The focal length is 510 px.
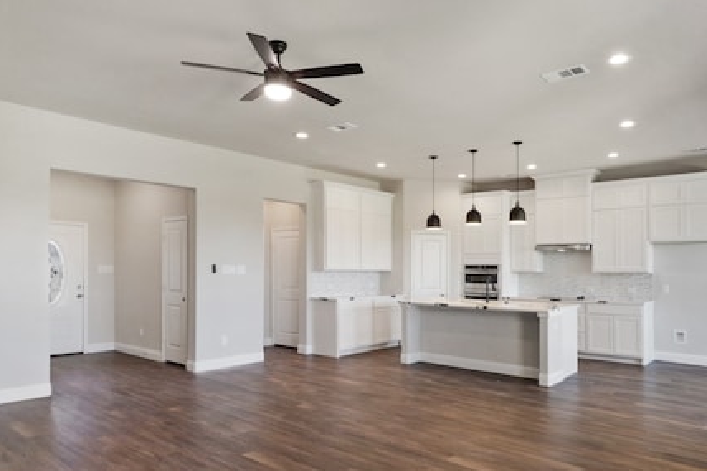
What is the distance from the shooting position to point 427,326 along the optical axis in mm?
6966

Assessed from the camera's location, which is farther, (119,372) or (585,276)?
(585,276)

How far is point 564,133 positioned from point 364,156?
2.69 m

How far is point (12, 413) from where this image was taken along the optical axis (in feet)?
15.6

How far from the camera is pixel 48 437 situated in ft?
13.5

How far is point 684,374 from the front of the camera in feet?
19.9

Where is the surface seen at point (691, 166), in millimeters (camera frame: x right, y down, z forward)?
(4831, -988, 6921)

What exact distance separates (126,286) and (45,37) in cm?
527

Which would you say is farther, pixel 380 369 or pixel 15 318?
pixel 380 369

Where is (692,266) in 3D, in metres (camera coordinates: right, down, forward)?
(4.82, 0.44, 6.80)

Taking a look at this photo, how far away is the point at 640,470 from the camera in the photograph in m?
3.17

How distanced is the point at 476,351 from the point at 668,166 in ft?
13.1

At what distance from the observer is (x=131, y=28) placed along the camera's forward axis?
3496 millimetres

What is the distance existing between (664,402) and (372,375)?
3.23 metres

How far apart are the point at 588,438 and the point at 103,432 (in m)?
3.91

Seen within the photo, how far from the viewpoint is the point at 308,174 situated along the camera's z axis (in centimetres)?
805

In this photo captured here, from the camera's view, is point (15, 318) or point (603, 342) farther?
point (603, 342)

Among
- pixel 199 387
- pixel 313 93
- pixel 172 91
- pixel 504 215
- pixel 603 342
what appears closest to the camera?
pixel 313 93

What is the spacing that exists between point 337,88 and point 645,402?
4.25 m

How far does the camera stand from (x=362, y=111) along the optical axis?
5.11 metres

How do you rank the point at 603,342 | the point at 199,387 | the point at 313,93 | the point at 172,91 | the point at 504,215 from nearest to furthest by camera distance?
the point at 313,93 < the point at 172,91 < the point at 199,387 < the point at 603,342 < the point at 504,215

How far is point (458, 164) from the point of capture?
7550 millimetres

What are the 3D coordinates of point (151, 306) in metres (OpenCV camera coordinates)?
(-2.98, 1.07, 7.76)
